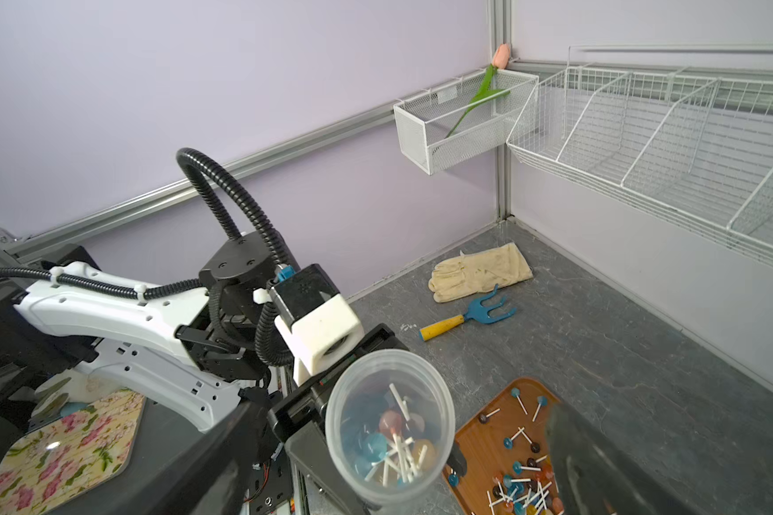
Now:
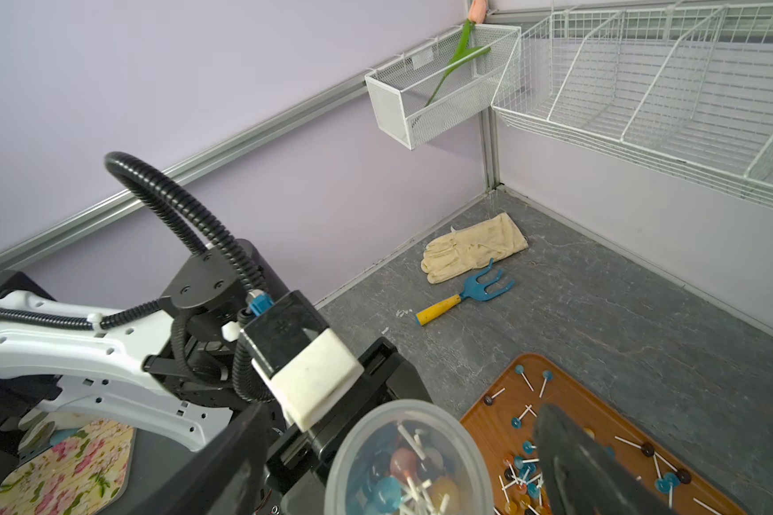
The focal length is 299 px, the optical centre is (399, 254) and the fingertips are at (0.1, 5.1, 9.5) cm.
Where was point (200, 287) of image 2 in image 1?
[235, 263]
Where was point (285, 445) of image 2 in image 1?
[292, 401]
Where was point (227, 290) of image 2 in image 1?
[257, 267]
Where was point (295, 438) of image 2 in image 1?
[301, 397]
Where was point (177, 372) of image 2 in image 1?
[203, 341]
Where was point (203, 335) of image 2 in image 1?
[232, 304]
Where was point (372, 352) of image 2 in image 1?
[373, 335]
